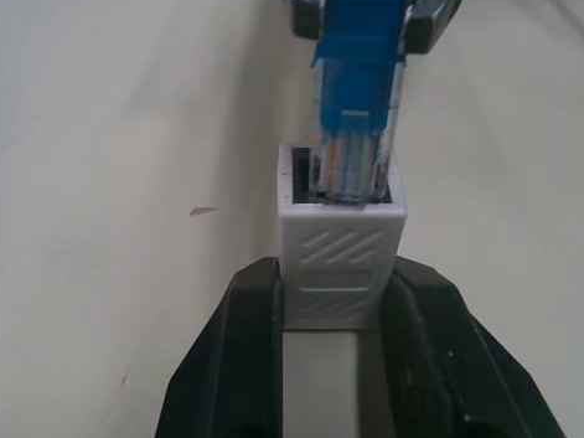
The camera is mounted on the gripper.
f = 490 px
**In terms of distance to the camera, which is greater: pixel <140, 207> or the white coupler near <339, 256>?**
Pixel <140, 207>

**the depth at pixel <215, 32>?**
197 millimeters

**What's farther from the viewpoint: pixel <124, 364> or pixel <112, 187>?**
Pixel <112, 187>

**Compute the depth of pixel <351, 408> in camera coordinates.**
90 millimeters

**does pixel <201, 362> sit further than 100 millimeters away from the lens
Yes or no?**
No

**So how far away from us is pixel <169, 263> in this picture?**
115 millimeters

